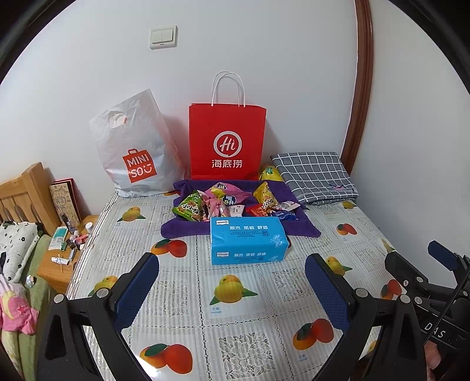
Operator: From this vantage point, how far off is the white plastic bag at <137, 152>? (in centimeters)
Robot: 44.8
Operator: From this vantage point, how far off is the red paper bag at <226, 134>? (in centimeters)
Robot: 50.4
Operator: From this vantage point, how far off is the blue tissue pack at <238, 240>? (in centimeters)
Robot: 33.9
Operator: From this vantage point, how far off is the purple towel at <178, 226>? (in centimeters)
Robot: 39.8
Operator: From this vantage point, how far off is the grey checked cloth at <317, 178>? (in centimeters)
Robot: 63.6
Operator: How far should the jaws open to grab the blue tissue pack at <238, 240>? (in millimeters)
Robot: 98
